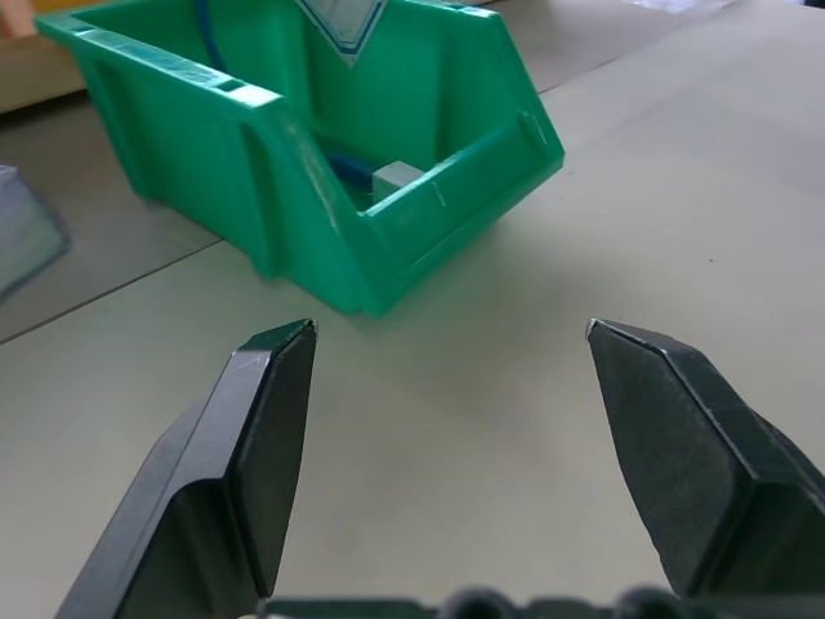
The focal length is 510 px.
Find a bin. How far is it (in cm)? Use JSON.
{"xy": [258, 128], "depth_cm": 14.8}
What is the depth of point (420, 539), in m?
0.132
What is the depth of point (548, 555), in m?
0.130
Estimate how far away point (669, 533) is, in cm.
7.4
